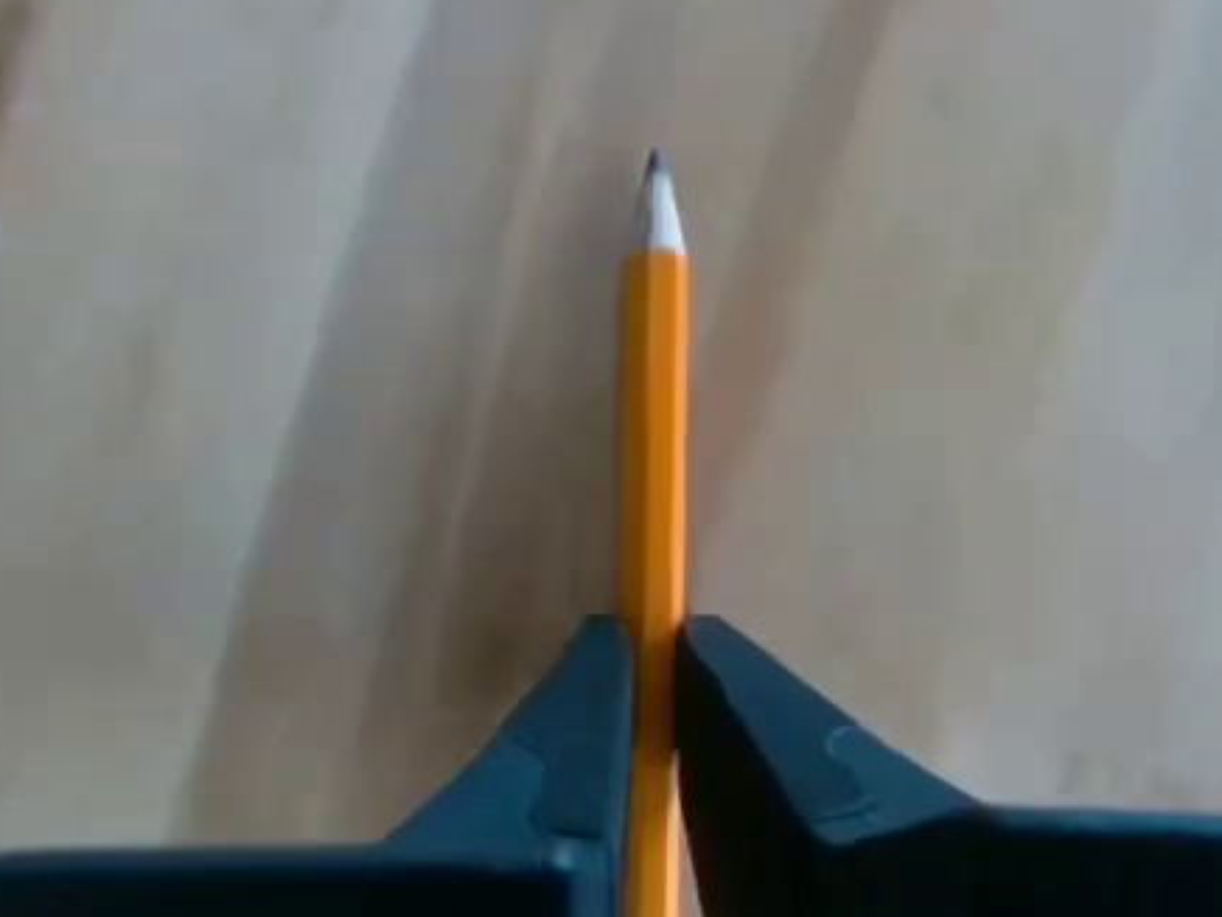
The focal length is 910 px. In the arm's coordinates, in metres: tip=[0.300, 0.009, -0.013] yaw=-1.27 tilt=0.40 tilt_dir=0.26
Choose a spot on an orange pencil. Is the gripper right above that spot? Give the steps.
Orange pencil: pixel (654, 408)
Spot straight below the gripper: (643, 646)
Gap right in the image ≈ -0.001 m
Gap up in the image ≈ 0.027 m
Image right, in the arm's axes = (cos(yaw), sin(yaw)) = (cos(-1.27), sin(-1.27)) = (0.296, -0.955)
Image up, in the arm's axes = (-sin(yaw), cos(yaw)) = (0.955, 0.296)
Move = gap right · image right + gap up · image up = -0.001 · (0.296, -0.955) + 0.027 · (0.955, 0.296) = (0.025, 0.009) m
Target = tip + move = (0.300, 0.009) + (0.025, 0.009) = (0.325, 0.018) m
Length of the move = √(0.025² + 0.009²) = 0.027 m
Lined up (within 0.02 m)? 0.027 ≥ 0.02, so no
